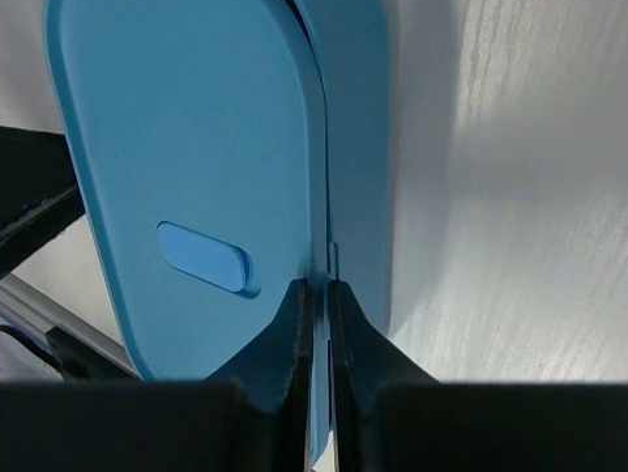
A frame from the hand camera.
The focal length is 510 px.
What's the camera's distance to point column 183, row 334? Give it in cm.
19.3 cm.

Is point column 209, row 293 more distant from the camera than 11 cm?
Yes.

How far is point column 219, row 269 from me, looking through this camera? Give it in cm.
16.4 cm.

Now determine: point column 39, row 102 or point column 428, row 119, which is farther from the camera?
Point column 39, row 102.

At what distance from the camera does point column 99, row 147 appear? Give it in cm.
17.2 cm.

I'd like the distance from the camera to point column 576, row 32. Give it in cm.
12.1 cm.

